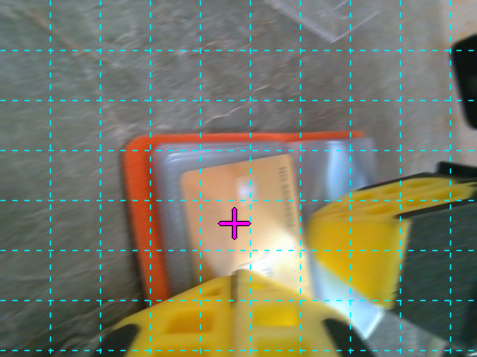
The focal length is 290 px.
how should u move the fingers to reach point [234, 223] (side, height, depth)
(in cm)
left by 0.2 cm, then up by 1.5 cm, then forward by 1.4 cm

